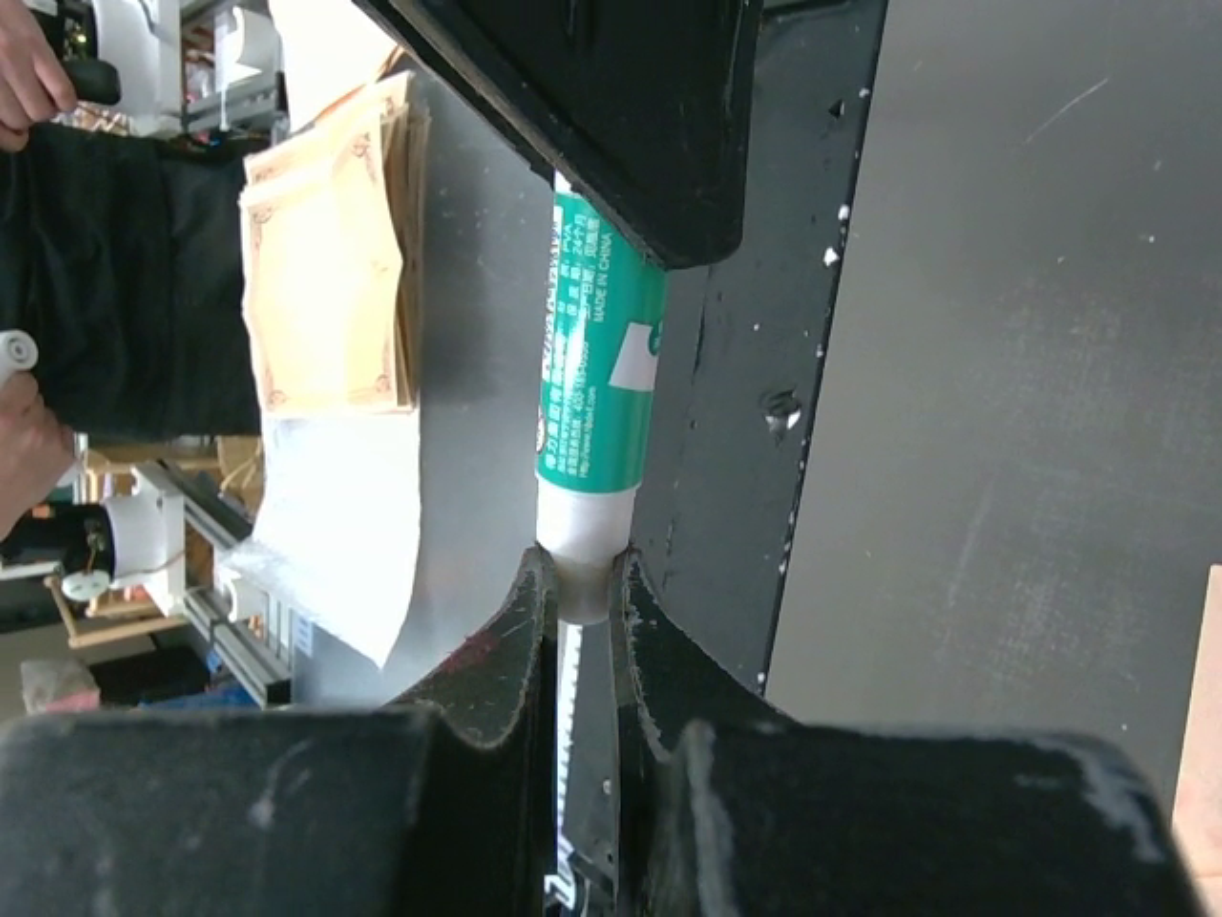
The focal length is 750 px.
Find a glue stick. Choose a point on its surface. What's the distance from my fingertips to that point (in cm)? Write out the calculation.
Where the fingertips would meet: at (592, 566), depth ~ 14.9 cm
Glue stick: at (604, 291), depth ~ 11.2 cm
Ahead = object depth - fingertip depth = 11.2 - 14.9 = -3.7 cm
Right of the fingertips ~ 0.3 cm
Down from the fingertips ~ -4.6 cm
Distance = sqrt(ahead**2 + right**2 + down**2) = sqrt((-3.7)**2 + 0.3**2 + (-4.6)**2) = 5.9 cm
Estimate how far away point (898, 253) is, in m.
0.281
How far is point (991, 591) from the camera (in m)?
0.266
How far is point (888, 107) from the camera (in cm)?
27.8
